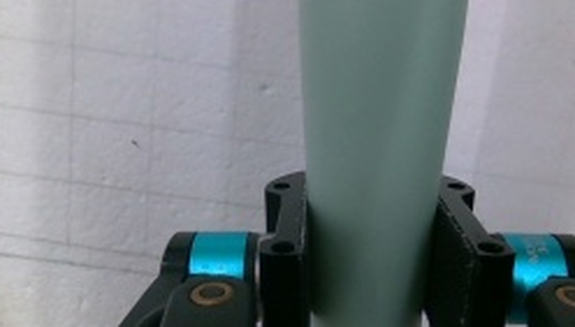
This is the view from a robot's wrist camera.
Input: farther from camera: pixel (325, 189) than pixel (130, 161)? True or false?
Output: false
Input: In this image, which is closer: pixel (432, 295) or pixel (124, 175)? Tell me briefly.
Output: Pixel (432, 295) is closer.
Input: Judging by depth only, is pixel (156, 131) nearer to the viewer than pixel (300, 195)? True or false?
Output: false
